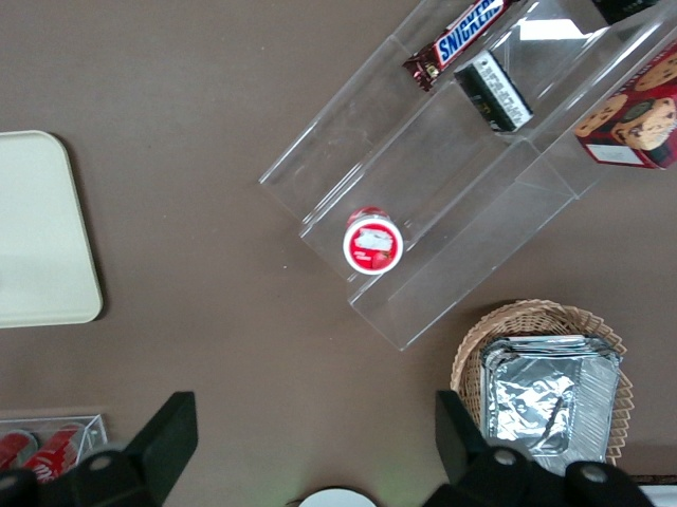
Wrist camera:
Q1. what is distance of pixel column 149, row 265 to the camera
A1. 56.7 cm or so.

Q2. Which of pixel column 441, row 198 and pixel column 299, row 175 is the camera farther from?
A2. Pixel column 299, row 175 is further.

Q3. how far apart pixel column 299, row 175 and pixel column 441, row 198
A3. About 18.7 cm apart.

